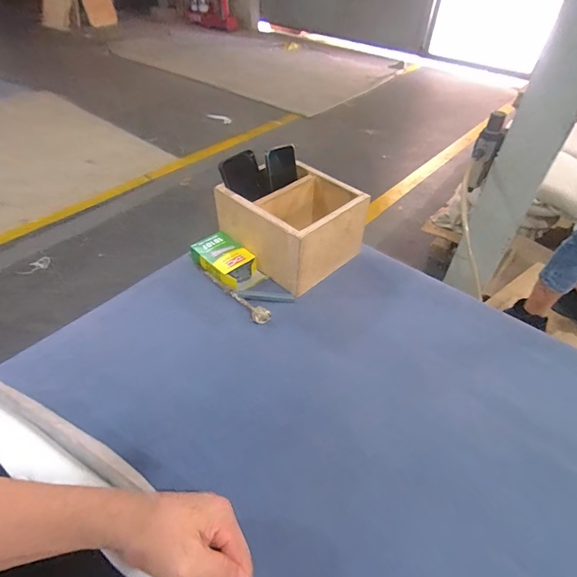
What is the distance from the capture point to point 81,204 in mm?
2238

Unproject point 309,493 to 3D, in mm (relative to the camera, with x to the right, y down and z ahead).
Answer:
(25, 247, 455)

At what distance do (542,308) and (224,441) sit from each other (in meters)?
1.09

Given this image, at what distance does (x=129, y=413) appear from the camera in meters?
0.49

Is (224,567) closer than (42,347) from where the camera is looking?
Yes

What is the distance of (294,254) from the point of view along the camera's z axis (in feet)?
2.01

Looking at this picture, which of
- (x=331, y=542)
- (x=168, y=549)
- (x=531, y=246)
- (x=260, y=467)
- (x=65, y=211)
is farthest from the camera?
(x=65, y=211)

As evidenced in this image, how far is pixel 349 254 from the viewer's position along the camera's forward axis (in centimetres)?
74.2

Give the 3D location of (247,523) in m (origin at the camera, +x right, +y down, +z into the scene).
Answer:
(-0.047, 0.268, 0.432)

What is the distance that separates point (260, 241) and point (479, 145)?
710 millimetres

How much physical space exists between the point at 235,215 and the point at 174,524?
1.640 ft

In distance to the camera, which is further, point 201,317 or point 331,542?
point 201,317

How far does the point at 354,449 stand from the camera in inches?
19.15

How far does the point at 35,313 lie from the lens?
68.25 inches

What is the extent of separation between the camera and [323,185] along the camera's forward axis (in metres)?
0.75

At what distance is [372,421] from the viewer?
0.51m

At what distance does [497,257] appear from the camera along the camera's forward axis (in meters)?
1.16

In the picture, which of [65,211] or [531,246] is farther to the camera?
[65,211]

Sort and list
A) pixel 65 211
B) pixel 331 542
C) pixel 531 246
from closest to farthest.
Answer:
pixel 331 542
pixel 531 246
pixel 65 211

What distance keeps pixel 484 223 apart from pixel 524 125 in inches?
10.82

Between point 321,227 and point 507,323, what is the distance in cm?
35.0

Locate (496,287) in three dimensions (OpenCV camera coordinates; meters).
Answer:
(0.818, -0.005, 1.486)

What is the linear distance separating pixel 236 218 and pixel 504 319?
49.7 cm
